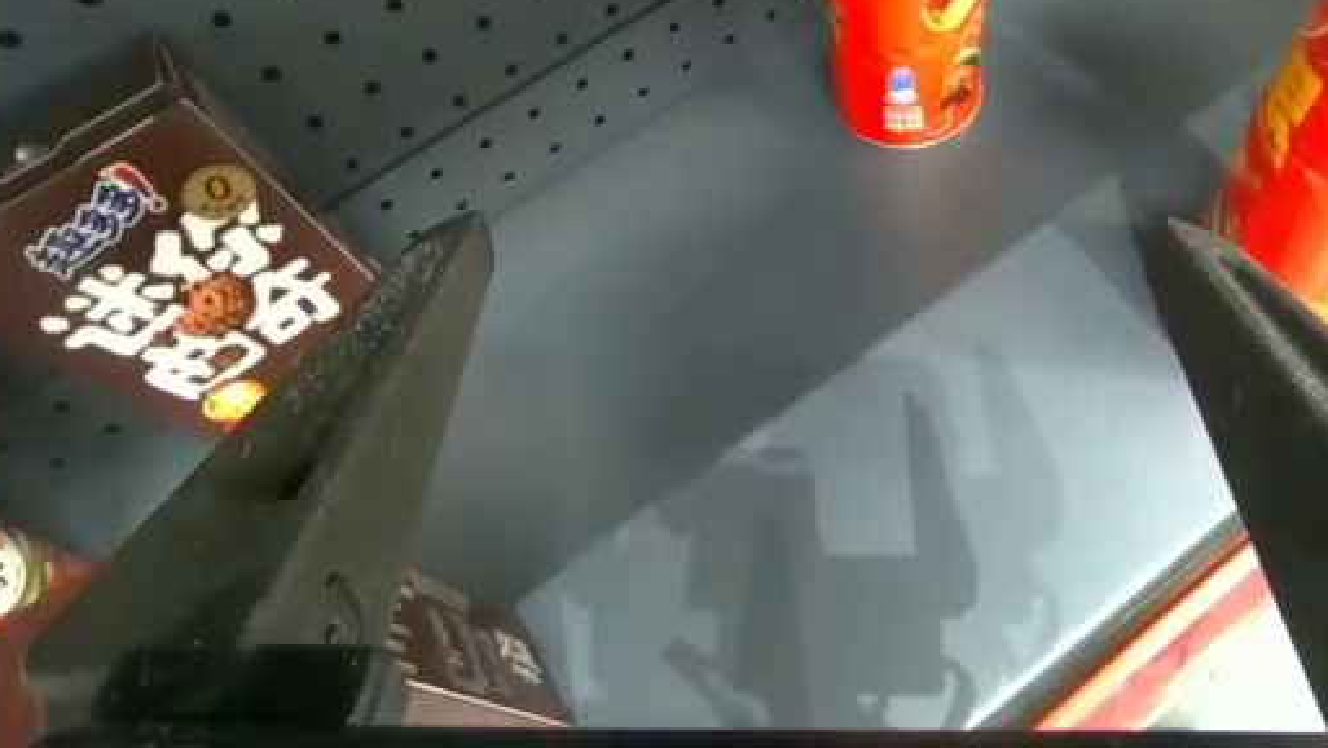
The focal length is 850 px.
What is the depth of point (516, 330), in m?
0.36
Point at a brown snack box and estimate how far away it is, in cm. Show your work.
Position in the image: (128, 252)
Edge pixels: (24, 347), (246, 138)
Apparent span = sqrt((246 - 24)^2 + (347 - 138)^2) = 305 px
Real span: about 9.6 cm
Distance = focal length * real span / apparent span = 850 * 9.6 / 305 = 26.8 cm
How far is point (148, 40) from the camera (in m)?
0.27
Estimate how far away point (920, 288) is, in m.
0.34
